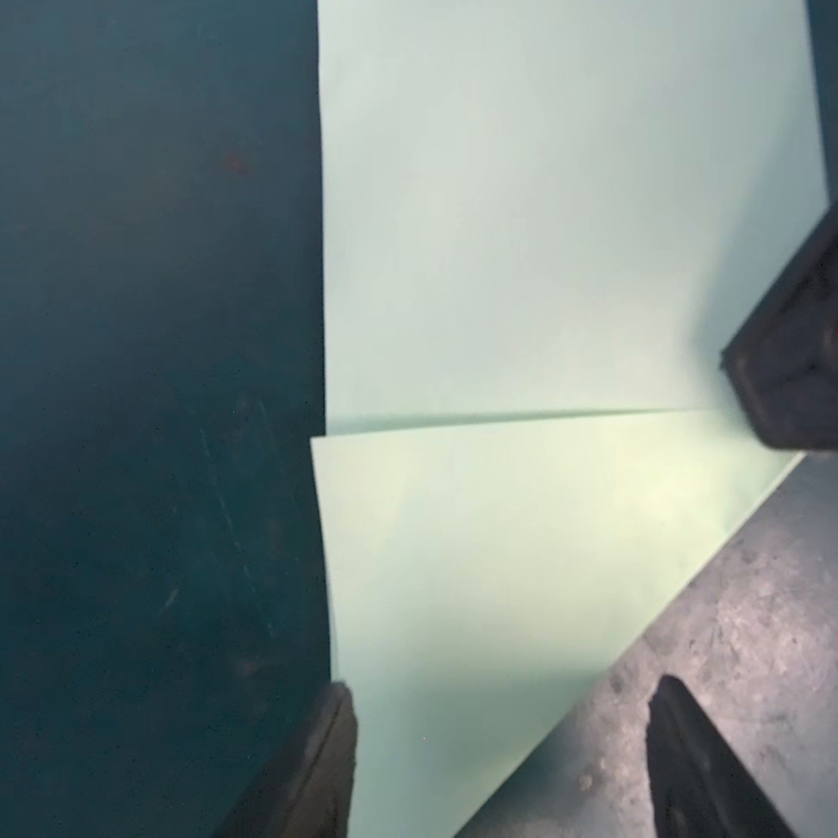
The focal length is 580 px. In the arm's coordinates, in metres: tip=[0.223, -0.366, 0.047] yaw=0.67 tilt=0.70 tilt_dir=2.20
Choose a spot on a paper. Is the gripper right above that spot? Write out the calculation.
Paper: at (575, 172)
Where the gripper would land: (491, 639)
Offset right in the picture ≈ 0.021 m
Offset up in the picture ≈ 0.098 m
Picture right, in the arm's axes = (cos(yaw), sin(yaw)) = (cos(0.67), sin(0.67)) = (0.784, 0.621)
Picture up, in the arm's axes = (-sin(yaw), cos(yaw)) = (-0.621, 0.784)
Move = offset right × picture right + offset up × picture up = 0.021 × (0.784, 0.621) + 0.098 × (-0.621, 0.784) = (-0.044, 0.090) m
Goal = tip + move = (0.223, -0.366) + (-0.044, 0.090) = (0.179, -0.276) m
Length of the move = √((-0.044)² + 0.090²) = 0.100 m
Lined up (within 0.02 m)? 0.100 ≥ 0.02, so no
